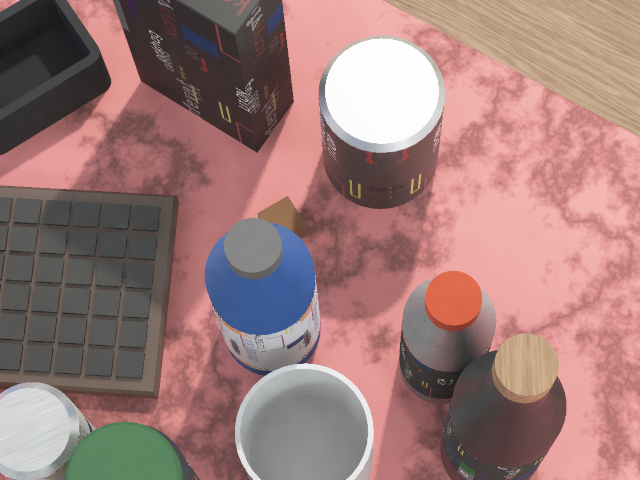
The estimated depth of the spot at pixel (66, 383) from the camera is 95.5 centimeters.
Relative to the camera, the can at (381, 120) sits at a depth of 89.8 centimeters.
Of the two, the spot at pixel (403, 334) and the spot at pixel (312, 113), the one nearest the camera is the spot at pixel (403, 334).
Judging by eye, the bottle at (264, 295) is 83.2 centimeters from the camera.
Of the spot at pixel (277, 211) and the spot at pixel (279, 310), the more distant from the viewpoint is the spot at pixel (277, 211).
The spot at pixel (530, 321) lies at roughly 97.3 centimeters from the camera.
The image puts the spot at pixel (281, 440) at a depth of 95.1 centimeters.
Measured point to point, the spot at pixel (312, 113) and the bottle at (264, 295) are 22.0 centimeters apart.
